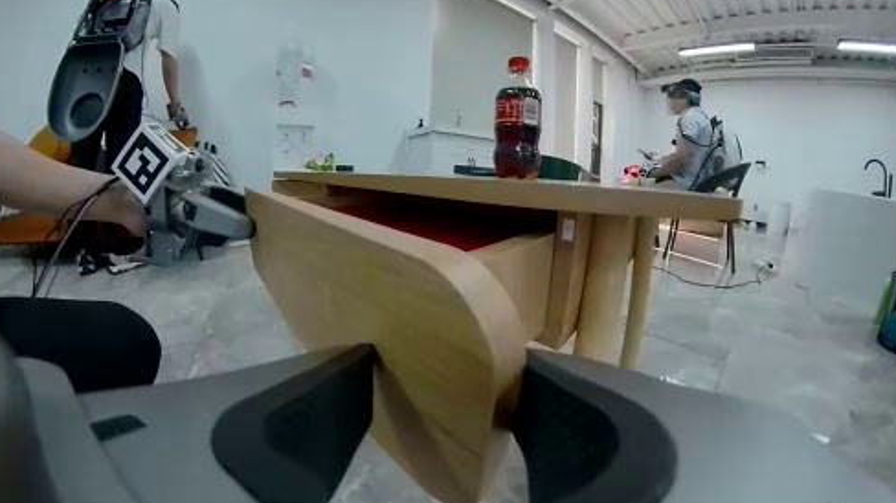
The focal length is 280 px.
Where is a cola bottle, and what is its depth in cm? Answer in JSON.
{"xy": [516, 103], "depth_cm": 32.1}
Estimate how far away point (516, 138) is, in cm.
32.9
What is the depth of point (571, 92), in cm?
374.7
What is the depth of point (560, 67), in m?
3.55
